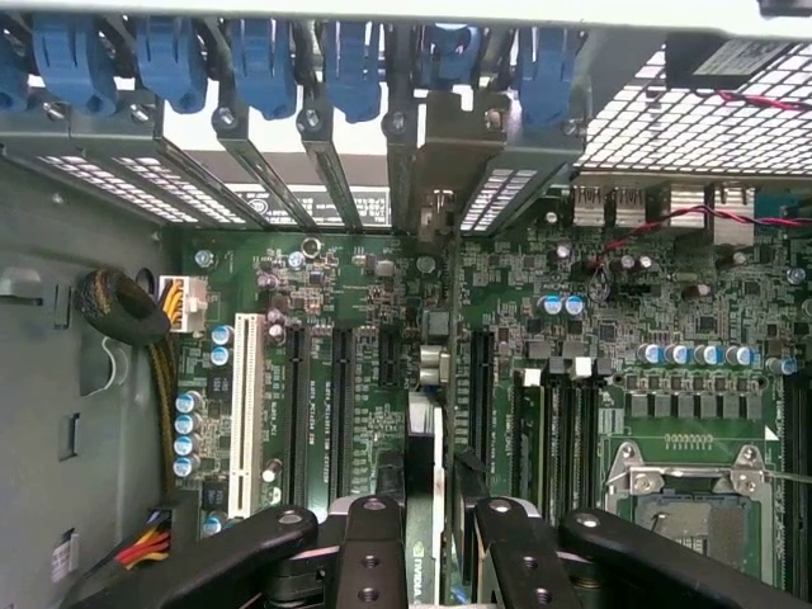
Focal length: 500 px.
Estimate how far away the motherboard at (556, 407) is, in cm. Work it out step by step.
Physical size ≈ 27.5 cm
Edge pixels: (178, 407), (797, 407)
Size in the image = 797 - 178 = 619 px
Depth = focal length * physical size / size in the image = 500 * 27.5 / 619 = 22.2 cm
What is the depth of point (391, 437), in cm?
22.2
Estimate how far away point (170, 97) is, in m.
0.109
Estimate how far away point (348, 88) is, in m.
0.108
